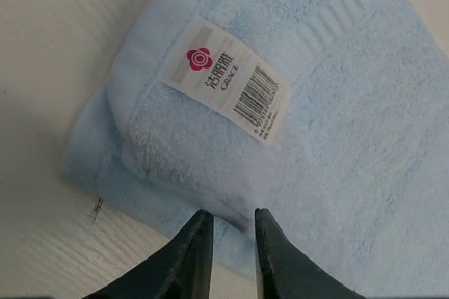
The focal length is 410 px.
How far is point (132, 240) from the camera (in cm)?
17.6
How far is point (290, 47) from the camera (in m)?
0.192
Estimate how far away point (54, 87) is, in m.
0.150
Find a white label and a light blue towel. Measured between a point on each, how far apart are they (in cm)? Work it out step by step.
White label: at (212, 68), depth ~ 16.5 cm
Light blue towel: at (388, 175), depth ~ 24.1 cm
Difference in the image plane ~ 10.8 cm
Depth difference = 24.1 - 16.5 = 7.6 cm
Distance = sqrt(difference in the image plane**2 + depth difference**2) = sqrt(10.8**2 + 7.6**2) = 13.2 cm
